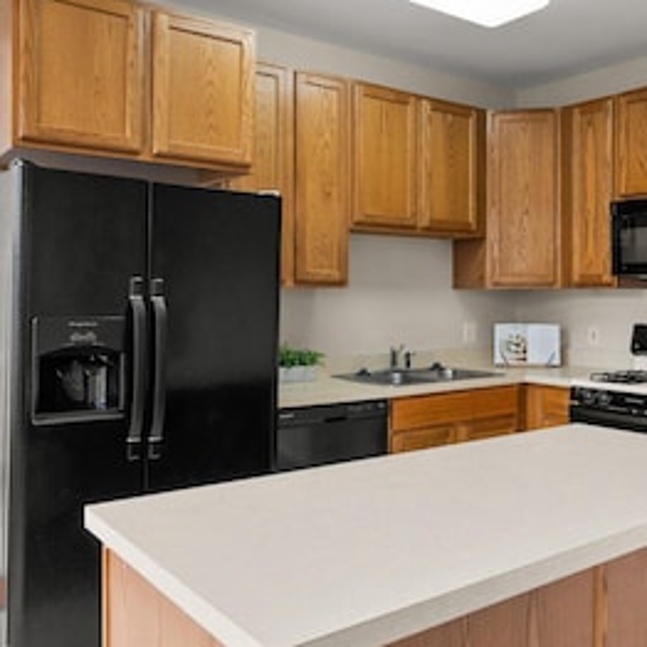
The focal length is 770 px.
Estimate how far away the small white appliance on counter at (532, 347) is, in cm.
459.8
